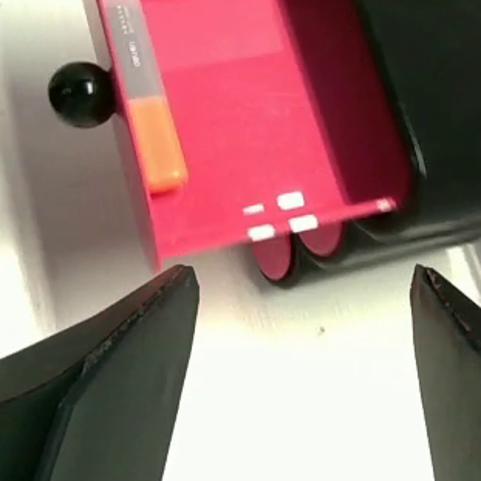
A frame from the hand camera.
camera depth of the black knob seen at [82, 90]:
26.9 cm
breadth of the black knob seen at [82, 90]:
2.8 cm
